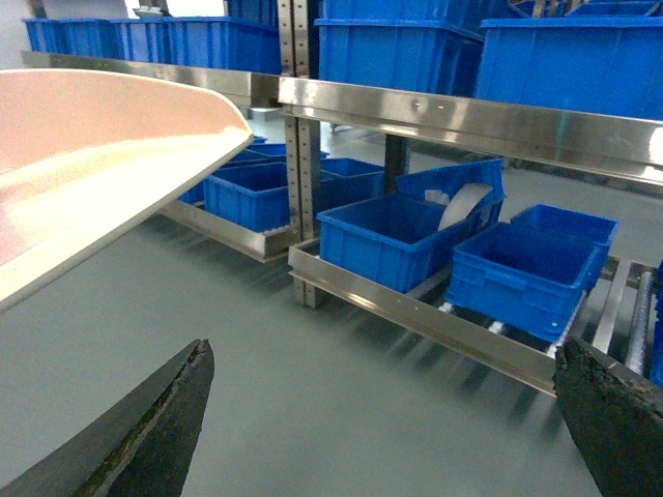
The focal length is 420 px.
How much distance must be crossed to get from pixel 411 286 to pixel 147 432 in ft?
4.014

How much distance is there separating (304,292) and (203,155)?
58.63 inches

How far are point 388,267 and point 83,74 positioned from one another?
3.341ft

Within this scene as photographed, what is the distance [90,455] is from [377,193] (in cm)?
206.0

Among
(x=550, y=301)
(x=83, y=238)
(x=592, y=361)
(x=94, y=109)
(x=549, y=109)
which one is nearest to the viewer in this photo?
(x=592, y=361)

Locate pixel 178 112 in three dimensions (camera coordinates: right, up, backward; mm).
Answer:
(-119, 110, -310)

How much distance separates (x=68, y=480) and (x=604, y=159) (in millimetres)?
868

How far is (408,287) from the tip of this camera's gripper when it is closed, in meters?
1.167

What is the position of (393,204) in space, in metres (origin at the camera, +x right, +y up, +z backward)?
(0.228, 0.219, -1.695)

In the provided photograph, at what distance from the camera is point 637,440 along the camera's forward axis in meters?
0.074

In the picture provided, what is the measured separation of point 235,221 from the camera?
1.666 metres

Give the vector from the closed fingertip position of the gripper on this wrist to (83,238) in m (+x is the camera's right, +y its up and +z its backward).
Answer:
(-0.130, 0.032, -0.096)

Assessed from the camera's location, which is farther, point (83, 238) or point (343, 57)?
point (343, 57)

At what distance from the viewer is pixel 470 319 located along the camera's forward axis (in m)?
1.237

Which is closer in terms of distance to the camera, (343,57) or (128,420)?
(128,420)

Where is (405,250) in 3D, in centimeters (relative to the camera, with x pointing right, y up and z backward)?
(19.1, 2.2, -116.3)

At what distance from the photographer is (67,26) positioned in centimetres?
195.6

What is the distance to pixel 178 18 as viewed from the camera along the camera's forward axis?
1.340 m

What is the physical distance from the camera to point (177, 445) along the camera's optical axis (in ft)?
0.267

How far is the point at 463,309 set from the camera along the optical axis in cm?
125.0

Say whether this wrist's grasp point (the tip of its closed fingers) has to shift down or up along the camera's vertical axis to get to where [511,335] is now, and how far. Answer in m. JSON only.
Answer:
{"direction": "down", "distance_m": 0.195}

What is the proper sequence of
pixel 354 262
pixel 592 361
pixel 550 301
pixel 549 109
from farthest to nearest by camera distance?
pixel 354 262 → pixel 550 301 → pixel 549 109 → pixel 592 361

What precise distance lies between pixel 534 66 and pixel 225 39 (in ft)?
3.090

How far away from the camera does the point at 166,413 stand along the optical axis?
0.076 m

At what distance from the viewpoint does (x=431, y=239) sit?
124.0 centimetres

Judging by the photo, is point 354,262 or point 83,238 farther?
point 354,262

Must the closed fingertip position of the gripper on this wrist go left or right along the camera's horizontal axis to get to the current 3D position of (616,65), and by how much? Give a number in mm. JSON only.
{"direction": "right", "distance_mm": 488}
